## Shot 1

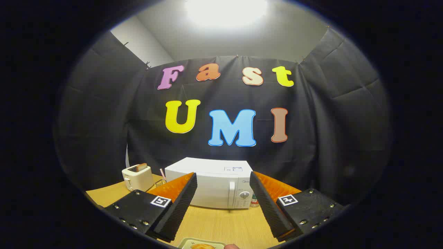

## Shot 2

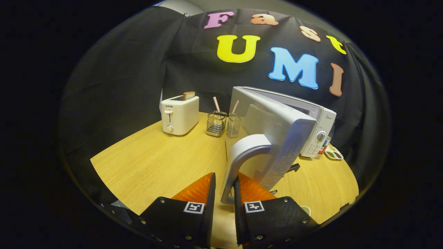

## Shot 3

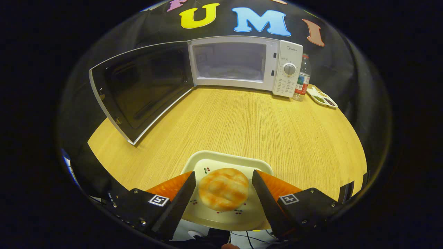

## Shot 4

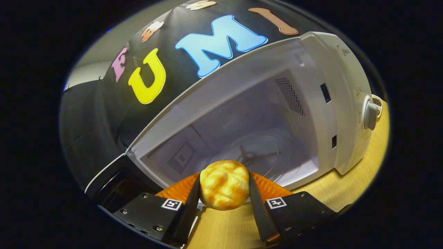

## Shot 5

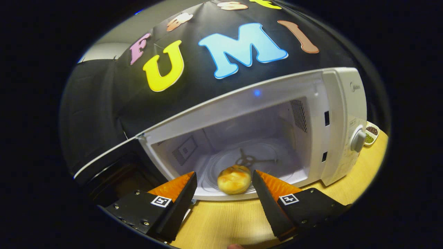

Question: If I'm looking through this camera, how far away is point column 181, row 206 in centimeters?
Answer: 7.3

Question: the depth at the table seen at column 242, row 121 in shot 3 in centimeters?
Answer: 26.8

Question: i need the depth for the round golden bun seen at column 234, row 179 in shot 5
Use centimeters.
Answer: 16.3

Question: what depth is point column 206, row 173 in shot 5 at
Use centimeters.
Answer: 29.5

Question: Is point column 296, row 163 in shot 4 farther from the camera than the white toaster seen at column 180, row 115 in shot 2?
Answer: No

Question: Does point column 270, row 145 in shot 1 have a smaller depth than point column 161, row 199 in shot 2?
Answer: No

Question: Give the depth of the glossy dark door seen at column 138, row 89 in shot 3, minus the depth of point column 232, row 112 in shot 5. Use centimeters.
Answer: 6.5

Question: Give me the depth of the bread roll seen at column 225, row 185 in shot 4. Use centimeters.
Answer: 10.5

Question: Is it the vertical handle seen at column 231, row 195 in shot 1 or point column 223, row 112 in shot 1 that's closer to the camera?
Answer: vertical handle seen at column 231, row 195 in shot 1

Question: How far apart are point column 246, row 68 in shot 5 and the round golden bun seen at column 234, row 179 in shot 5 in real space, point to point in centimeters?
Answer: 45.8

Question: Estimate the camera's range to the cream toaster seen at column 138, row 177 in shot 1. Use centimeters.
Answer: 42.4

